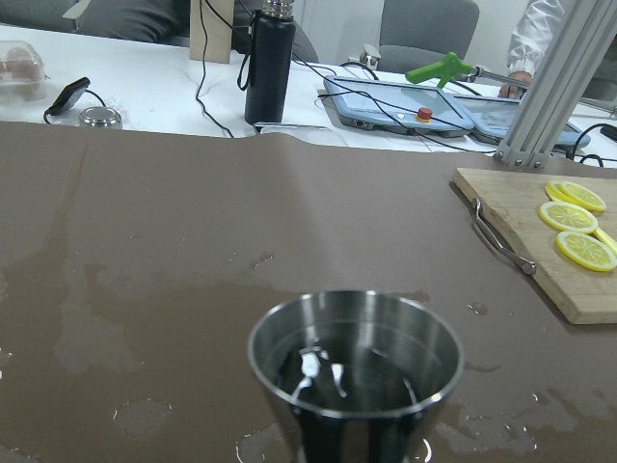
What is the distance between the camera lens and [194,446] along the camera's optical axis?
0.247 m

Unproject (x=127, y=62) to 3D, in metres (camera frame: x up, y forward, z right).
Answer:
(0.368, 0.958, -0.388)

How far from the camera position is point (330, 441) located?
16.5 cm

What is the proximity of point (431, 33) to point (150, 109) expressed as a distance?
1660 millimetres

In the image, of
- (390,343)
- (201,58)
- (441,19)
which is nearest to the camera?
(390,343)

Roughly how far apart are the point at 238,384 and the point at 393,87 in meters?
0.919

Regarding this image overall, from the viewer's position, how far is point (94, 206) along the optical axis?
393 millimetres

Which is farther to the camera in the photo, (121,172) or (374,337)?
(121,172)

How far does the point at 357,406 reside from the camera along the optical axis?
0.668 feet

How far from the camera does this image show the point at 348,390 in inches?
8.16

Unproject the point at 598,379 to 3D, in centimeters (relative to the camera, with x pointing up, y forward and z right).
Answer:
(-11.1, 34.1, 22.1)

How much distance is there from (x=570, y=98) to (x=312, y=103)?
0.521 m

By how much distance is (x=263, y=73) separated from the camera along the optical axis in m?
0.767

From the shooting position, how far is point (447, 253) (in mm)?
436

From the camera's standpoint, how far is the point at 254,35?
0.740m

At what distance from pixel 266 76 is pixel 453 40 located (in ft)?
5.327

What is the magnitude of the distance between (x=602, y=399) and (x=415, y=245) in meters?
0.191

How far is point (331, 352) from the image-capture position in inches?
8.41

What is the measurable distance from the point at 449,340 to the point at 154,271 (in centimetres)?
23.6

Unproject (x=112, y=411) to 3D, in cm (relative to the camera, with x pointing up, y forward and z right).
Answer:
(-10.0, 25.3, -11.1)

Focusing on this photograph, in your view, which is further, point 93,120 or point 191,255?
point 93,120

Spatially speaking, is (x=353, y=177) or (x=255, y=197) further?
(x=353, y=177)

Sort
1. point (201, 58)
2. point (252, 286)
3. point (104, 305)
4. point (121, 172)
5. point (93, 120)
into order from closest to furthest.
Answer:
point (104, 305)
point (252, 286)
point (121, 172)
point (93, 120)
point (201, 58)
